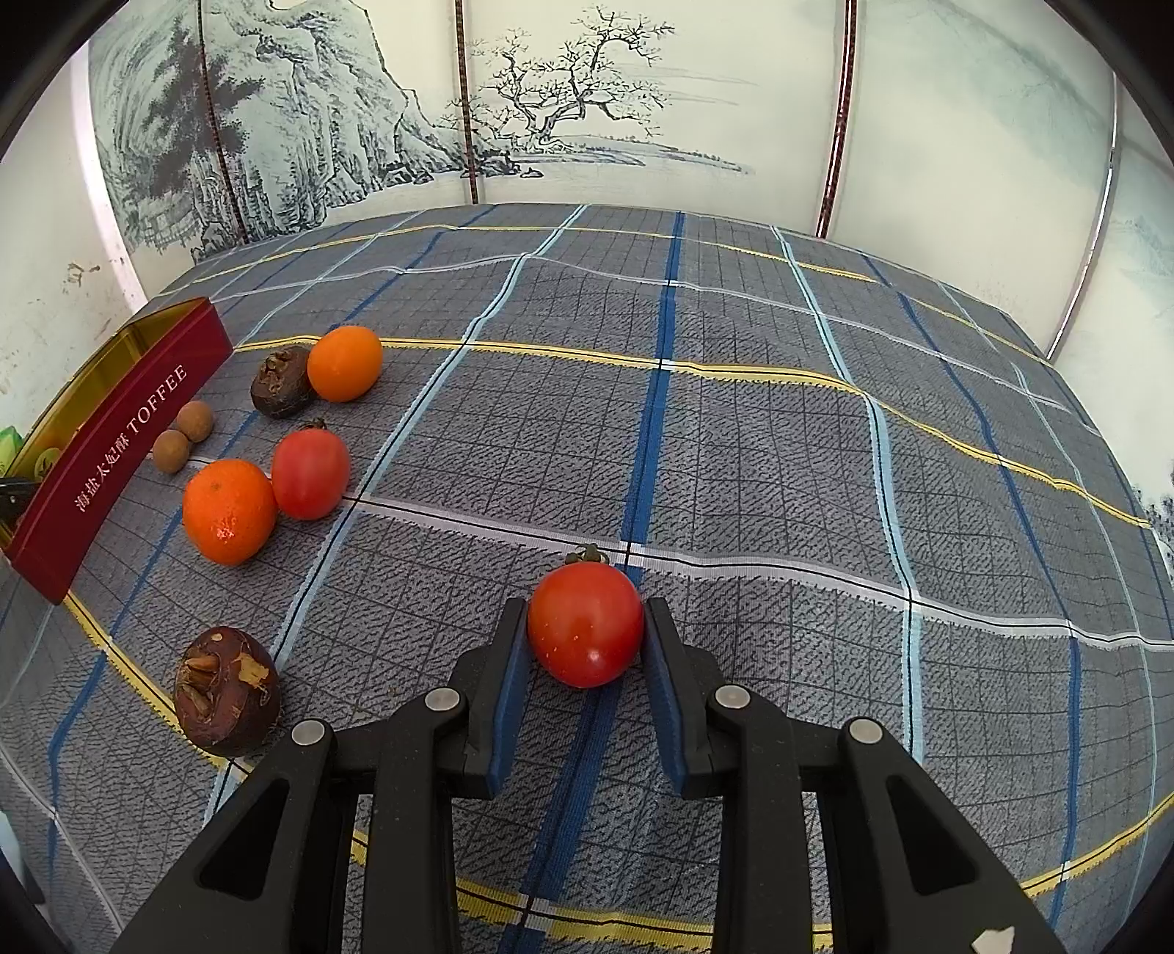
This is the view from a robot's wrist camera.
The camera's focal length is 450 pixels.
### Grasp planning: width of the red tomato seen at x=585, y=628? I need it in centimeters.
about 3.0 cm

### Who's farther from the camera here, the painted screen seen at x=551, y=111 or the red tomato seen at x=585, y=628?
the painted screen

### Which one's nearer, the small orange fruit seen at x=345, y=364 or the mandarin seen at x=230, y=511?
the mandarin

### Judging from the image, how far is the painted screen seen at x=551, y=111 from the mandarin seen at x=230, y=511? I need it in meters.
about 0.601 m

